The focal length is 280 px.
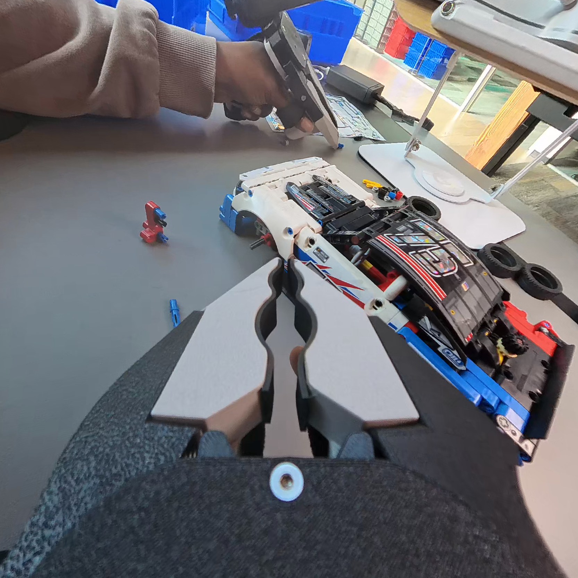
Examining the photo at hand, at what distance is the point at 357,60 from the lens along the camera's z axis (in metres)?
3.666

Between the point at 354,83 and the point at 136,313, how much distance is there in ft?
1.906

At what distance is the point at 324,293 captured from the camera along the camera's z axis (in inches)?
4.15

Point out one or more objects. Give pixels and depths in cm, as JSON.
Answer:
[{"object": "lego car", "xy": [388, 259], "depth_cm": 17.3}, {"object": "black power adapter", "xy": [355, 83], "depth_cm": 52.9}]

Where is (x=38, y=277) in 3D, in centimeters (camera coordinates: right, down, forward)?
(-16.5, -0.8, 18.4)

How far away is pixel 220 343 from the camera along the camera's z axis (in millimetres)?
84

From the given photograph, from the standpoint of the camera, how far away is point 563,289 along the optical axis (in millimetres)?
326

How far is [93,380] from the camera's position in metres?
0.156

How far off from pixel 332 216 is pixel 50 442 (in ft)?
0.709

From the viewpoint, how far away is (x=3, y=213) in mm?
206

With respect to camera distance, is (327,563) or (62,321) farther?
(62,321)

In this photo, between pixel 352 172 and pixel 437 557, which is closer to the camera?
pixel 437 557

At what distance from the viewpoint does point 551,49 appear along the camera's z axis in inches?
9.35

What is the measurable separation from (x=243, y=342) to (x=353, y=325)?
0.116 ft

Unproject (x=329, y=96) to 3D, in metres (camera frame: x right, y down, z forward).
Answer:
(0.075, -0.364, 0.523)

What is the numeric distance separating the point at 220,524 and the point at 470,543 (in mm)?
39

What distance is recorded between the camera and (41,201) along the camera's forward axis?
0.723ft

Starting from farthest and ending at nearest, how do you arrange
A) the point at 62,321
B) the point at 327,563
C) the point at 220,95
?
1. the point at 220,95
2. the point at 62,321
3. the point at 327,563
